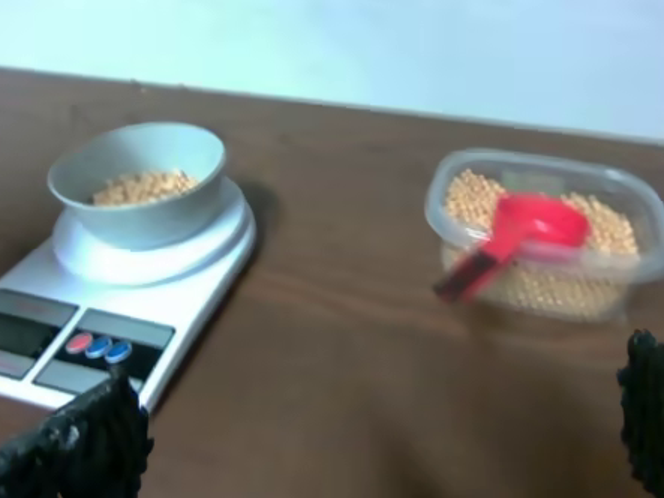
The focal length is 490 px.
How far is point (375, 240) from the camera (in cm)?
41.8
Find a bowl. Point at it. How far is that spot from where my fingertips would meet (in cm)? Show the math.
Where the fingertips would meet: at (364, 407), depth: about 9.5 cm
Bowl: at (149, 147), depth: about 39.7 cm
Forward = object depth - fingertip depth = 39.7 - 9.5 = 30.2 cm
Right of the fingertips: about -17.7 cm
Down from the fingertips: about -10.1 cm
Straight-line distance = sqrt(forward^2 + right^2 + down^2) = sqrt(30.2^2 + (-17.7)^2 + (-10.1)^2) = 36.4 cm
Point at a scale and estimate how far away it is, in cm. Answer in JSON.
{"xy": [98, 306], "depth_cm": 32.4}
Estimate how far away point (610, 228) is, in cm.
35.4
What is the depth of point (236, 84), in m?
0.654
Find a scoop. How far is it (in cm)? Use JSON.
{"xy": [535, 218], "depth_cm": 32.4}
